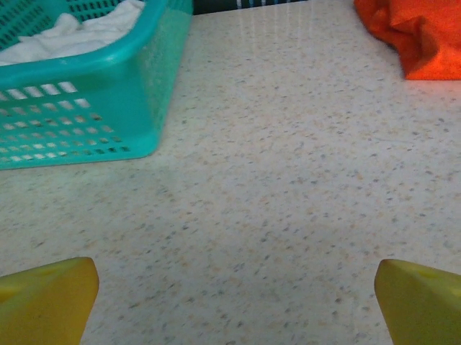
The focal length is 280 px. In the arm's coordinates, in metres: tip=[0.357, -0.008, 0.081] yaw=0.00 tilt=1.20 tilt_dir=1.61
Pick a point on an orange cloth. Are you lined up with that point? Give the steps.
Orange cloth: at (423, 28)
Going straight down, the gripper lands at: (249, 326)
Offset right in the image ~ 0.167 m
Offset up in the image ~ 0.227 m
Image right, in the arm's axes = (cos(yaw), sin(yaw)) = (cos(0.00), sin(0.00)) = (1.000, 0.000)
Image up, in the arm's axes = (-sin(yaw), cos(yaw)) = (0.000, 1.000)
Move = offset right * image right + offset up * image up = 0.167 * (1.000, 0.000) + 0.227 * (0.000, 1.000) = (0.167, 0.227) m
New position = tip + move = (0.357, -0.008) + (0.167, 0.227) = (0.524, 0.219) m
Length of the move = sqrt(0.167**2 + 0.227**2) = 0.282 m
Lined up (within 0.02 m)? 0.282 >= 0.02, so no
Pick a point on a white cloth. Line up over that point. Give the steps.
White cloth: at (68, 36)
Going straight down, the gripper lands at: (249, 326)
Offset right in the image ~ -0.216 m
Offset up in the image ~ 0.323 m
Image right, in the arm's axes = (cos(yaw), sin(yaw)) = (cos(0.00), sin(0.00)) = (1.000, 0.000)
Image up, in the arm's axes = (-sin(yaw), cos(yaw)) = (0.000, 1.000)
Move = offset right * image right + offset up * image up = -0.216 * (1.000, 0.000) + 0.323 * (0.000, 1.000) = (-0.216, 0.323) m
New position = tip + move = (0.357, -0.008) + (-0.216, 0.323) = (0.141, 0.315) m
Length of the move = sqrt((-0.216)**2 + 0.323**2) = 0.389 m
Lined up before the move (within 0.02 m)? 0.389 >= 0.02, so no
